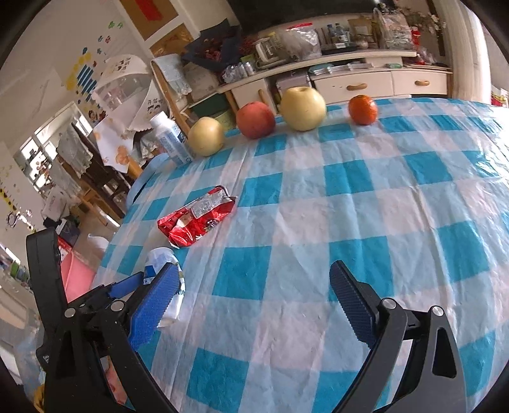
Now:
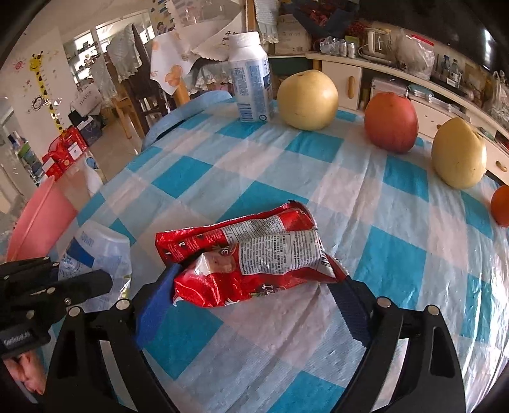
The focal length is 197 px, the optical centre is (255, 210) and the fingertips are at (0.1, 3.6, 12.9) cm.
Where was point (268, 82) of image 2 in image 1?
[181, 137]
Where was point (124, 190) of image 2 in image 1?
[127, 232]
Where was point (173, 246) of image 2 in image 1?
[166, 222]
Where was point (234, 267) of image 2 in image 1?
[192, 217]
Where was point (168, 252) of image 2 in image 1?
[164, 226]
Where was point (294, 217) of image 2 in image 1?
[213, 190]
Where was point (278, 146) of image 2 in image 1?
[199, 170]
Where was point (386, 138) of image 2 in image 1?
[252, 132]
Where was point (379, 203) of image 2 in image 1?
[251, 166]
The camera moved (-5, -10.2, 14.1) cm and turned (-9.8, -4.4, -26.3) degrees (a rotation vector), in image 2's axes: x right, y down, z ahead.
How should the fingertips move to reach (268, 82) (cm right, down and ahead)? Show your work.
Match in image 1: (181, 137)
Lens distortion: too large to triangulate
Depth ≈ 22.7 cm
Right of the camera ≈ 1.7 cm
Down from the camera ≈ -17.6 cm
From the fingertips = (right, down, depth) − fingertips = (1.7, -17.6, 22.7) − (0.1, 3.6, 12.9) = (1.6, -21.2, 9.8) cm
Between the fingers? no
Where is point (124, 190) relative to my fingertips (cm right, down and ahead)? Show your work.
Match in image 1: (127, 232)
Lens distortion: too large to triangulate
Depth ≈ 21.4 cm
Right of the camera ≈ -17.2 cm
Down from the camera ≈ -2.6 cm
From the fingertips = (right, down, depth) − fingertips = (-17.2, -2.6, 21.4) − (0.1, 3.6, 12.9) = (-17.3, -6.2, 8.5) cm
Between the fingers? no
